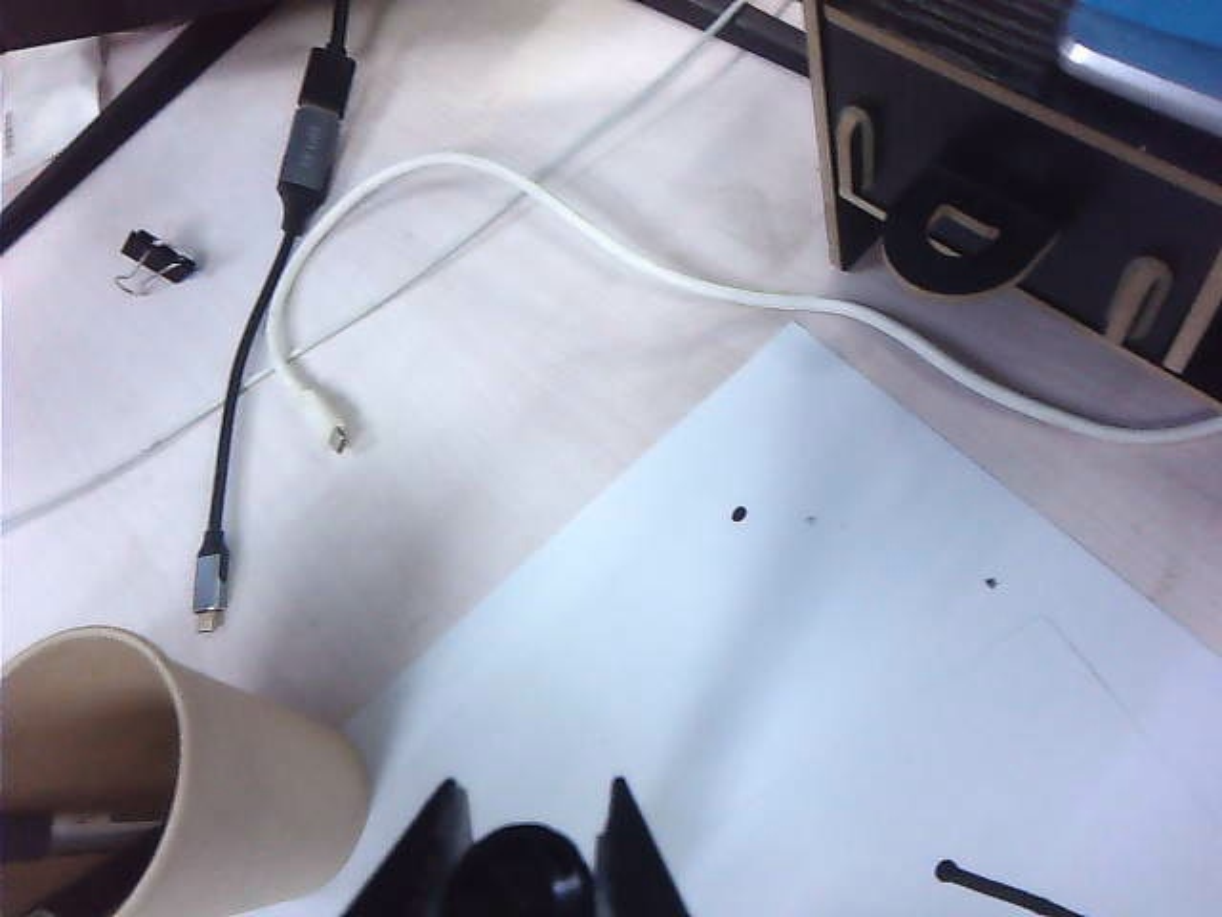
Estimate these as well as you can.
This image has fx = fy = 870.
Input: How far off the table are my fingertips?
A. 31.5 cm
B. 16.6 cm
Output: B. 16.6 cm
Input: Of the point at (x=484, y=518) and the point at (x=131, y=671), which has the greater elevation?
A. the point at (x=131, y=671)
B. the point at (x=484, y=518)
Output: A. the point at (x=131, y=671)
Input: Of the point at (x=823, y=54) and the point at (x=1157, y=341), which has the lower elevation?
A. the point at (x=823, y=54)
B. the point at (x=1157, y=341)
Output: B. the point at (x=1157, y=341)
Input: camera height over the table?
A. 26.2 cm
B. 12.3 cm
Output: A. 26.2 cm
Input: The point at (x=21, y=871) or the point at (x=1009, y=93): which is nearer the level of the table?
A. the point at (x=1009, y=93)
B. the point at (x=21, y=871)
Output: B. the point at (x=21, y=871)
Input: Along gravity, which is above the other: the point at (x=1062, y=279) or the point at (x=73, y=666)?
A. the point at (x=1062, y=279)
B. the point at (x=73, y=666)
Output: B. the point at (x=73, y=666)
